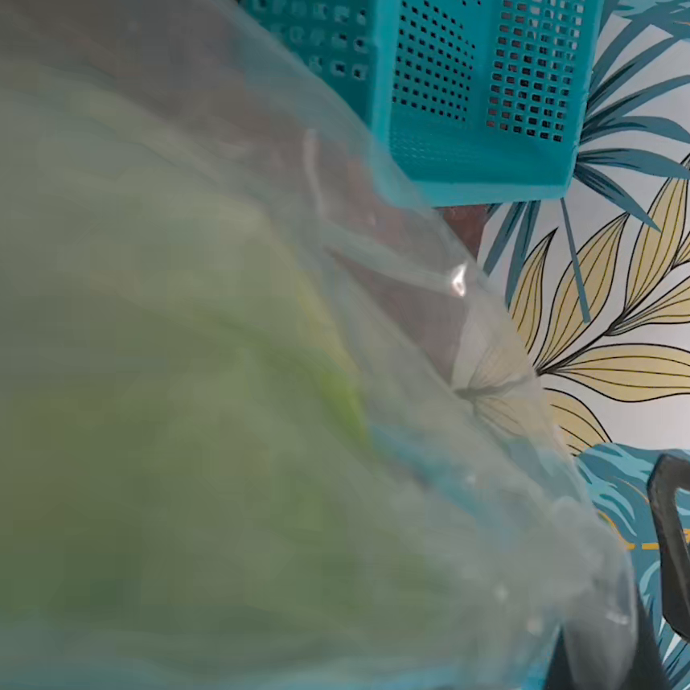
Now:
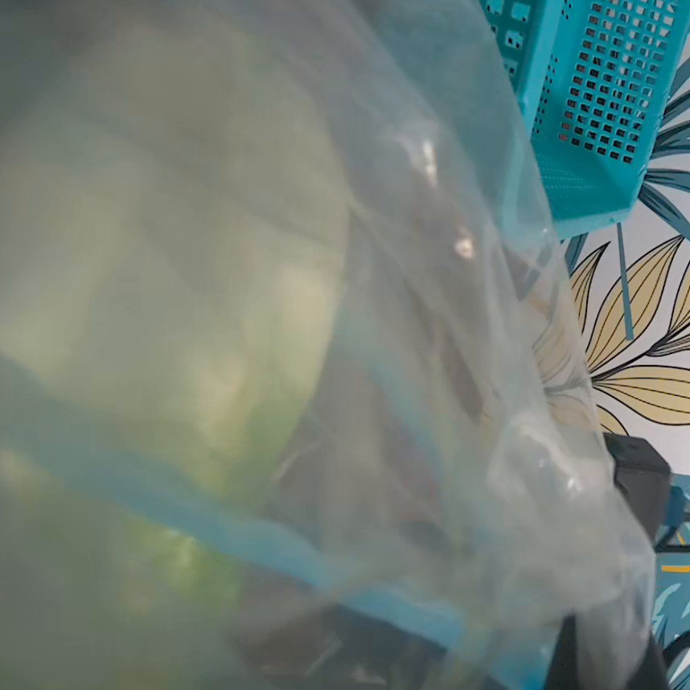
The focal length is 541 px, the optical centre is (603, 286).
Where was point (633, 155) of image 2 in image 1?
[562, 133]
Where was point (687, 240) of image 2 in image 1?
[633, 215]
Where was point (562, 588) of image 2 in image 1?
moved
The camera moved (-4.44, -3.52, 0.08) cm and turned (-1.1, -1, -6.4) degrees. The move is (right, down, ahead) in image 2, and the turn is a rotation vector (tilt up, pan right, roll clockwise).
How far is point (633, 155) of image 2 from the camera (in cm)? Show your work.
In image 1: (562, 133)
Lens distortion: small, but non-square pixels can throw off triangulation
Depth ≈ 53.9 cm
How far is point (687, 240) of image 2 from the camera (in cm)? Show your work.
In image 1: (633, 215)
Lens distortion: small
Without the rotation = (633, 215) rotated by (1.1, 1, 6.4) degrees = (651, 209)
Disparity in x = 651 - 687 = -36 px
Pixels from centre = 651 - 603 = 48 px
Depth = (focal length * move right - pixels from centre * move ahead) / disparity = (541 * (-4.44) - 48 * 0.08) / (-36) = (-2402.04 - 3.84) / (-36) = -2405.88 / (-36) = 66.8 cm
